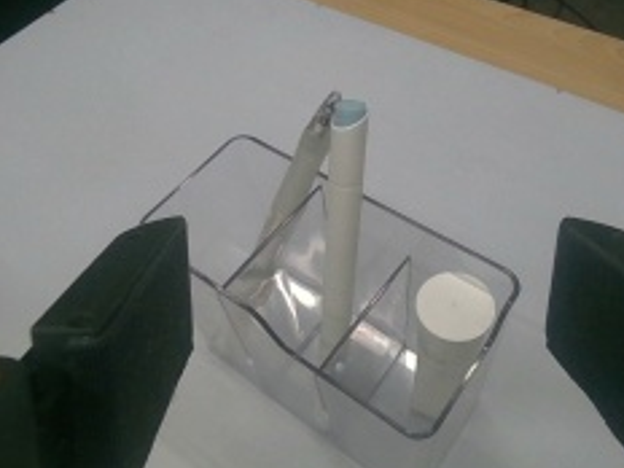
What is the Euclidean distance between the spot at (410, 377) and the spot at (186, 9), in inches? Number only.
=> 14.1
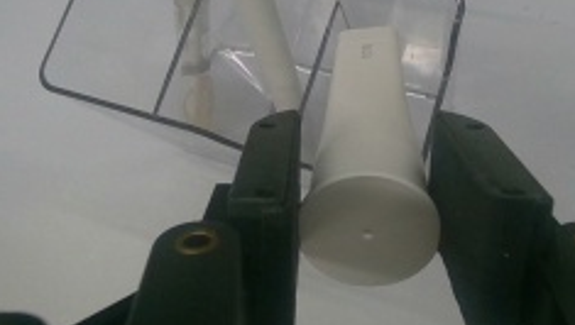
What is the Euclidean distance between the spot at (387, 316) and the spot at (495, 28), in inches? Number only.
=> 5.5
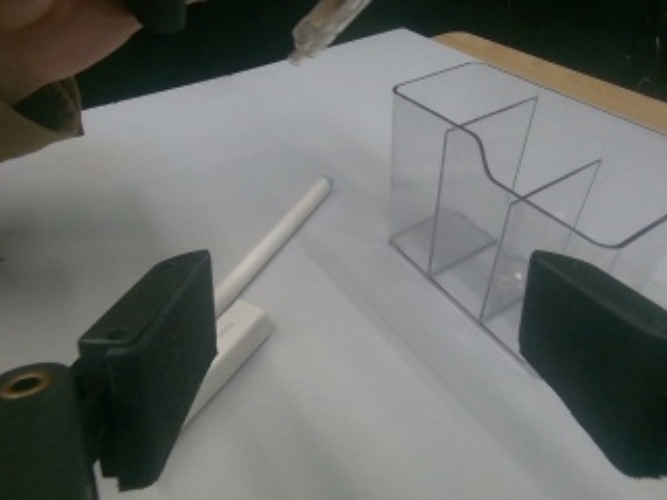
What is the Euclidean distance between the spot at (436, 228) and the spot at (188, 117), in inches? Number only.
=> 11.8
